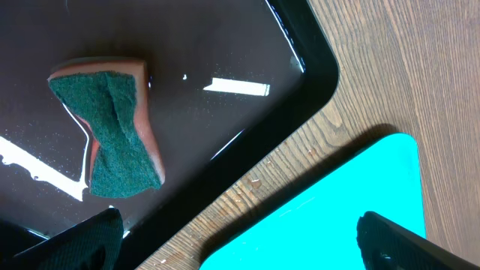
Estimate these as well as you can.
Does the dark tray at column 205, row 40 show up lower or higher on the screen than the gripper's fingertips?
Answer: higher
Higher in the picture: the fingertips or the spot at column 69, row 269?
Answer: the fingertips
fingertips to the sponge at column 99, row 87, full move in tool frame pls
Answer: left: 8.2 centimeters, up: 3.5 centimeters, forward: 6.8 centimeters
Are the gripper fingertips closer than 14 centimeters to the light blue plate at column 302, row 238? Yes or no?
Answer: no
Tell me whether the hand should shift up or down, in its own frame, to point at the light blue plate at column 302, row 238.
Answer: down
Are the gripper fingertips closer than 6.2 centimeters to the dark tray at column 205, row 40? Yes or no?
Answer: no
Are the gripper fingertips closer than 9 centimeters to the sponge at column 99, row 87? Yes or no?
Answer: no
